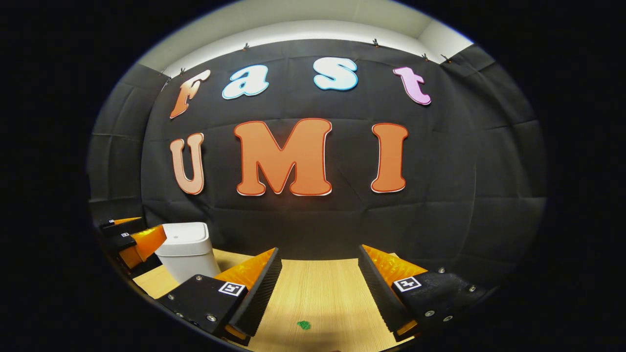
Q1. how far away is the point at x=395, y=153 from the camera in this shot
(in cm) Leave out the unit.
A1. 72.2

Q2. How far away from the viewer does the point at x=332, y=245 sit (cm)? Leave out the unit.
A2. 82.7

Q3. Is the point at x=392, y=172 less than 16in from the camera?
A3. nope

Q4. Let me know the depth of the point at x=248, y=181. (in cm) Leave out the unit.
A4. 76.9

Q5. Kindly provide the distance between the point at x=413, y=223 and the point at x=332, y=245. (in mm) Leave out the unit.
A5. 501

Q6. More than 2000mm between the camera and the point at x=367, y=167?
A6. nope

